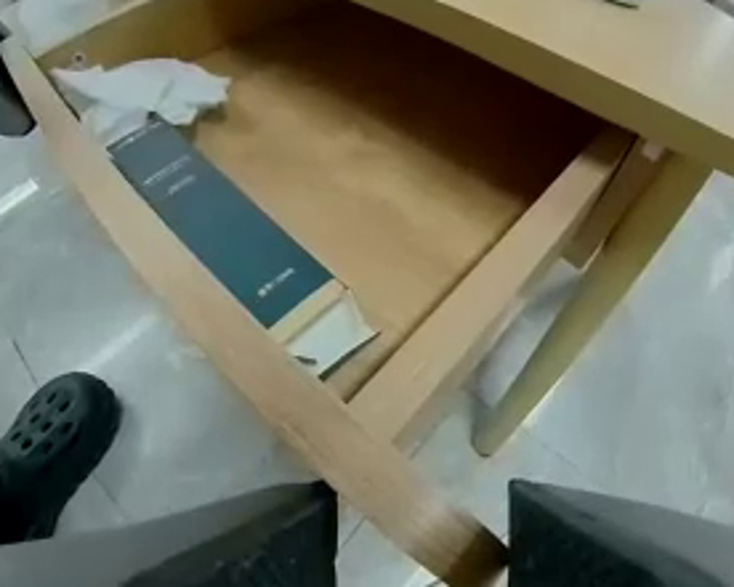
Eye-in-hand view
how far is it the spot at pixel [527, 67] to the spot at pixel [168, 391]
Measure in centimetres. That's roughly 53.7 cm.
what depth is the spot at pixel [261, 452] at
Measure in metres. Maybe 0.469 m.
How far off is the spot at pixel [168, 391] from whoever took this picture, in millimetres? It's 506 mm away.
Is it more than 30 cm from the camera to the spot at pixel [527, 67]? no
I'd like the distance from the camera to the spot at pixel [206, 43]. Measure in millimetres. 310 mm, roughly.
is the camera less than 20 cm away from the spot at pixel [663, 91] yes
